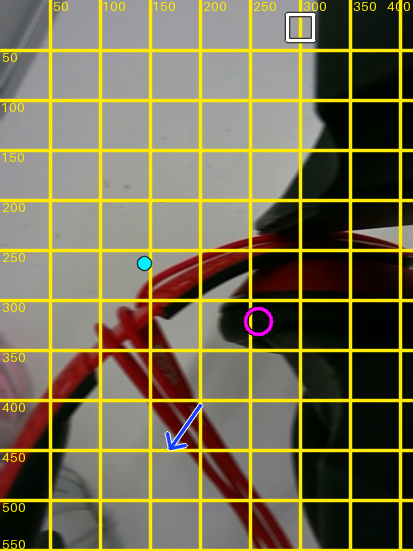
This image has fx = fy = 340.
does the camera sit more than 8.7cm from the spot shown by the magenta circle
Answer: Yes.
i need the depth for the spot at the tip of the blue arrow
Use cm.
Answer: Roughly 36.9cm.
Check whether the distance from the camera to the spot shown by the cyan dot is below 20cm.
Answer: No.
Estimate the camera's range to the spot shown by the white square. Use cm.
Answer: Roughly 34.5cm.
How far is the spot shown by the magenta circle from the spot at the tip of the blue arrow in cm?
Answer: Roughly 31.1cm.
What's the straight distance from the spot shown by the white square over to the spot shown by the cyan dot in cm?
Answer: Roughly 29.7cm.
